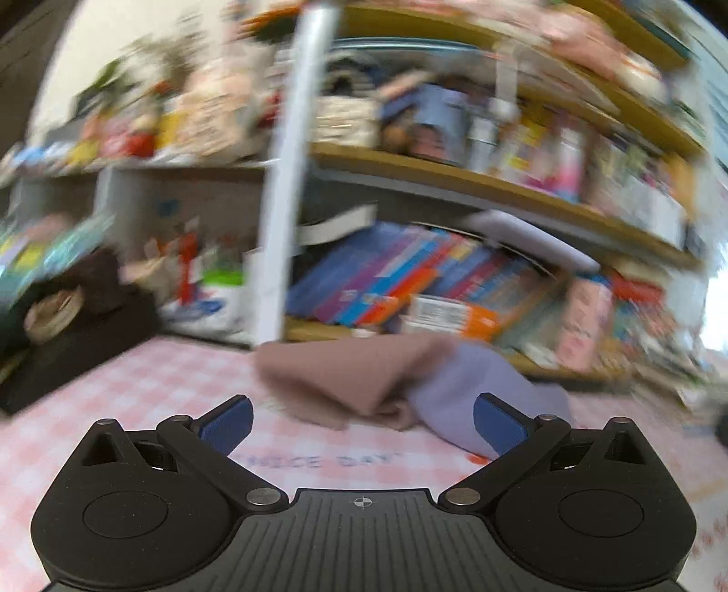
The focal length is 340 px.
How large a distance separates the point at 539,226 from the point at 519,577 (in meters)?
0.713

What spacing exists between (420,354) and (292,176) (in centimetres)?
31.7

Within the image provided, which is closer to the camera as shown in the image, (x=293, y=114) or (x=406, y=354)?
(x=406, y=354)

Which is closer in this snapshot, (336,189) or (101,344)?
(101,344)

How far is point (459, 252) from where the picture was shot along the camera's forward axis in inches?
22.86

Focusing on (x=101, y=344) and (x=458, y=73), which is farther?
(x=458, y=73)

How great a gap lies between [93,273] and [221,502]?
0.501m

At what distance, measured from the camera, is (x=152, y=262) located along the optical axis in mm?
609

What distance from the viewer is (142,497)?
5.0cm

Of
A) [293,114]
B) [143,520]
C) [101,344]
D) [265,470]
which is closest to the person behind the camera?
[143,520]

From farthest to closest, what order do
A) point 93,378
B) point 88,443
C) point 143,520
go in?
1. point 93,378
2. point 88,443
3. point 143,520

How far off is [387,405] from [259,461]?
15.4 cm

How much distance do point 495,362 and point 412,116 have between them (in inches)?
17.06

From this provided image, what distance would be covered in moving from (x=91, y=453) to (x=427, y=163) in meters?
0.524

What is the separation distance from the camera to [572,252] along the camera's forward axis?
47.6 centimetres

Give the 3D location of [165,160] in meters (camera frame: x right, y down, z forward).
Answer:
(-0.371, -0.286, 0.508)

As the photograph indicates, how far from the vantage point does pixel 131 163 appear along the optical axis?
0.508 metres

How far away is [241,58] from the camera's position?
58.8 centimetres

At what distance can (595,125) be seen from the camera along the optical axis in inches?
20.20

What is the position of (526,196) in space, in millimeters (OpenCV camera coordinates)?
(270, -196, 497)

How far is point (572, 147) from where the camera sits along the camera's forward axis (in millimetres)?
502

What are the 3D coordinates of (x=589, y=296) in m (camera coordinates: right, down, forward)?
(0.408, -0.033, 0.518)

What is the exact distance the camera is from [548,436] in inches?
3.14
